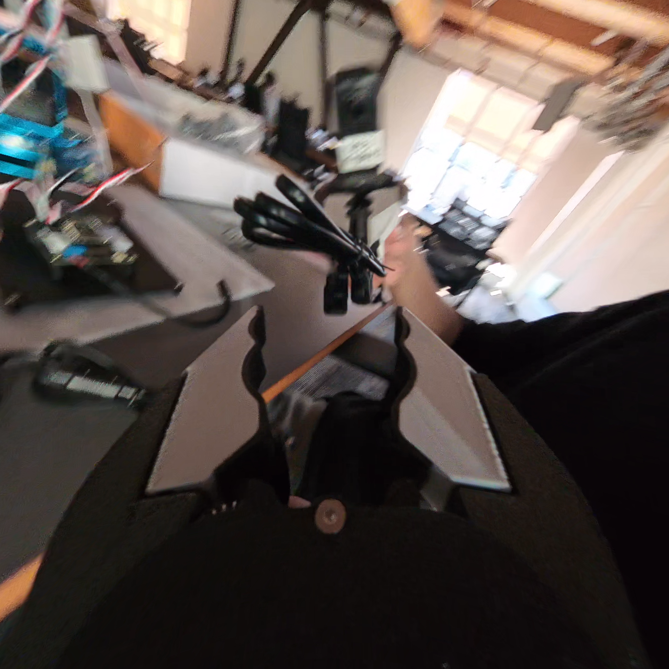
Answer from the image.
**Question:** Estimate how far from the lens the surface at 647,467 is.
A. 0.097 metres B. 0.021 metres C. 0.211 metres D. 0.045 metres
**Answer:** C.

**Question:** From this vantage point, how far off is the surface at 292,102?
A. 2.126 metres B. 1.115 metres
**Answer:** A.

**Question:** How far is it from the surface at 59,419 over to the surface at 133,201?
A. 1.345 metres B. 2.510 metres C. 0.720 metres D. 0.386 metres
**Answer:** D.

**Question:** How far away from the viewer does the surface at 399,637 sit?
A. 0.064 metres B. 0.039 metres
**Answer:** B.

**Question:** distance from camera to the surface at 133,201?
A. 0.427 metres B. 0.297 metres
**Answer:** A.

